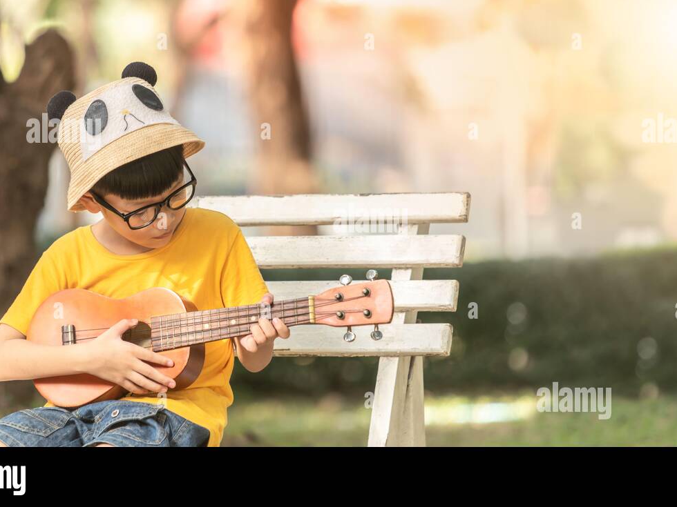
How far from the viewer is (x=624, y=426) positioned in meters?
6.41

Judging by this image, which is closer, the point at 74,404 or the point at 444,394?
the point at 74,404

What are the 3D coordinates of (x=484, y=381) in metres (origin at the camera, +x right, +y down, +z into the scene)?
(1.06, 0.93, 7.44)

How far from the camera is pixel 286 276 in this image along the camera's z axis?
726cm

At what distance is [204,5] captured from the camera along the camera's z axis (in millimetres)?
13138

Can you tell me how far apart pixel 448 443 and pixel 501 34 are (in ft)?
28.2

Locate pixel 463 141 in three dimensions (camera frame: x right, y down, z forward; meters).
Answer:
(1.87, -1.67, 15.30)

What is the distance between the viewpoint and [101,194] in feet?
9.17

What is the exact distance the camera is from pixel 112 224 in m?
2.88

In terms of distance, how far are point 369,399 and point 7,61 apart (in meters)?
12.2

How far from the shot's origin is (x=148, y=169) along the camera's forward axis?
2.77 meters

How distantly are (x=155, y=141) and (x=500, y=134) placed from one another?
42.0 ft

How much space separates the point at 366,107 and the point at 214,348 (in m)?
11.9

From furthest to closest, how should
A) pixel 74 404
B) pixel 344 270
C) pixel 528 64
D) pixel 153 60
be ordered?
pixel 153 60, pixel 528 64, pixel 344 270, pixel 74 404

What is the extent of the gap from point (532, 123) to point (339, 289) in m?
12.9

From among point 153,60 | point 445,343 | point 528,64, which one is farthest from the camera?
point 153,60

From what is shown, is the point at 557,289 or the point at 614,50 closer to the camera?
the point at 557,289

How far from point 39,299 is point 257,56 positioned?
567cm

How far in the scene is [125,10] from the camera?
16.1 m

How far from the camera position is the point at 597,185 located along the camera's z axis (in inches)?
661

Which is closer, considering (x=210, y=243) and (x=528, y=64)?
(x=210, y=243)

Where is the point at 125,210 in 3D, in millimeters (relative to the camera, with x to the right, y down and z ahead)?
(-575, -116, 2797)

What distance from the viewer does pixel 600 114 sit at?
50.8 feet
